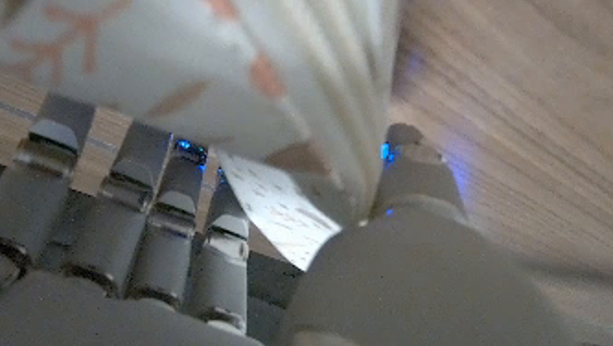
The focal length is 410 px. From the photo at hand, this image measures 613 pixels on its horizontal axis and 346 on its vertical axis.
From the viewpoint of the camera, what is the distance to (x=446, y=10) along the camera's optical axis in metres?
0.109

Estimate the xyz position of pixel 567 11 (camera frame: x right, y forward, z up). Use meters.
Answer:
(0.055, 0.105, 0.032)

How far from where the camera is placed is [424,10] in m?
0.110

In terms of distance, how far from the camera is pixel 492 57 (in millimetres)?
123

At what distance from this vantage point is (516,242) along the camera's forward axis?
0.287 meters

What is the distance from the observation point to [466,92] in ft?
0.462

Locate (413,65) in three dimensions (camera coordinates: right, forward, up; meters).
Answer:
(0.030, 0.131, 0.029)

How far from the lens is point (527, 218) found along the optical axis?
239 mm

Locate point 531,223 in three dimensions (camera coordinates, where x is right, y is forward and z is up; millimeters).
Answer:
(117, 247, -26)

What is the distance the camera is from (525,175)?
191 mm

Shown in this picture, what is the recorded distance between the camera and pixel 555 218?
231 millimetres

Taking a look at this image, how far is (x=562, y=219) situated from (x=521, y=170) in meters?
0.063

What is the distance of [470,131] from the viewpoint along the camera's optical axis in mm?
163
